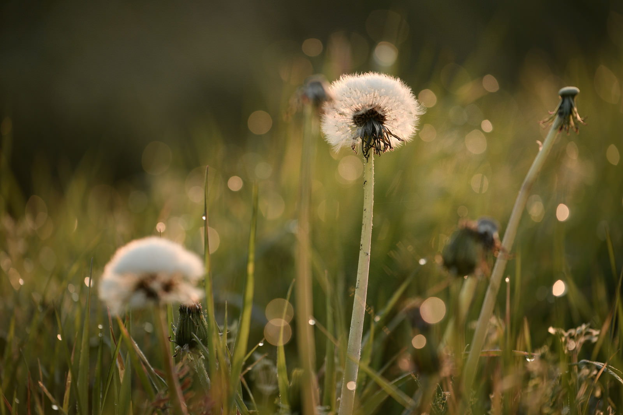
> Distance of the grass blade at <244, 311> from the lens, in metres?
The depth of the grass blade at <244, 311> is 0.249 metres.
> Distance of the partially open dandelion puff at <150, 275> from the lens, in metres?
The depth of the partially open dandelion puff at <150, 275> is 0.211 metres.
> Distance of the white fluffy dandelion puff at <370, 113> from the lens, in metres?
The depth of the white fluffy dandelion puff at <370, 113> is 0.264 metres.
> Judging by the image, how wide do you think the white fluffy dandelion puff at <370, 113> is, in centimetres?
The estimated width of the white fluffy dandelion puff at <370, 113> is 4.8 centimetres.
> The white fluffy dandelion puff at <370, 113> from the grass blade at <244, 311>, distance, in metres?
The distance from the white fluffy dandelion puff at <370, 113> to the grass blade at <244, 311> is 0.106 metres.
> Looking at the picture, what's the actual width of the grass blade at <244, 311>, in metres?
To grasp the grass blade at <244, 311>, the gripper must open about 0.004 metres.
